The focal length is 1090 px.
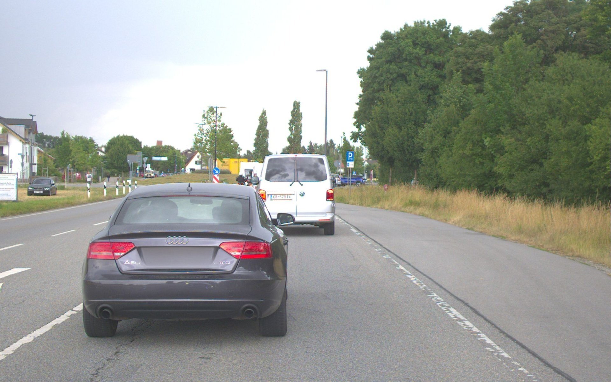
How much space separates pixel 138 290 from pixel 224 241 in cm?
80

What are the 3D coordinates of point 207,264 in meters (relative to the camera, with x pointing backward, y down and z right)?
(-8.93, 0.62, -0.79)

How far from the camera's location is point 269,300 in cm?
889

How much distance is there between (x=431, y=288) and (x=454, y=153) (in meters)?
43.7

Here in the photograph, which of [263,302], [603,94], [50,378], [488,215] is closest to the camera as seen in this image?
[50,378]

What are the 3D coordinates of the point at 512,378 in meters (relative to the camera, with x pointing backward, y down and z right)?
(-8.20, 1.42, 1.57)

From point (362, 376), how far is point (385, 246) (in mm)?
14381

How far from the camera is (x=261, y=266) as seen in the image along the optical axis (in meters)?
8.96

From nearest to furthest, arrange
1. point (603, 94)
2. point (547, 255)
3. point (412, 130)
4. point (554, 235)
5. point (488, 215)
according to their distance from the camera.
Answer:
point (547, 255) → point (554, 235) → point (488, 215) → point (603, 94) → point (412, 130)

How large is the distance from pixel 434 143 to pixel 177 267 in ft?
171

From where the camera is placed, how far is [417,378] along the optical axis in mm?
8108

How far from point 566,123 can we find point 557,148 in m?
4.48

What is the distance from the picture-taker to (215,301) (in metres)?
8.80

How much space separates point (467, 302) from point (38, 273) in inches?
274

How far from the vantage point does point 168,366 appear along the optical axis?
8.54m

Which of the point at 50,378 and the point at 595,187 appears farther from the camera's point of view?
the point at 595,187

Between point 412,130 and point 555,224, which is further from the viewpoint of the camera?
point 412,130

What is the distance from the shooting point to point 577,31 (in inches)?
2638

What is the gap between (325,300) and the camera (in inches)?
508

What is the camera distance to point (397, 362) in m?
8.82

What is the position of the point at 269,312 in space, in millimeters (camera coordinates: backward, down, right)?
(-8958, 1018, -284)

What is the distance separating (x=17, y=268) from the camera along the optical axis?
17470 millimetres

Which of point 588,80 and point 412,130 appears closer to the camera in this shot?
point 588,80
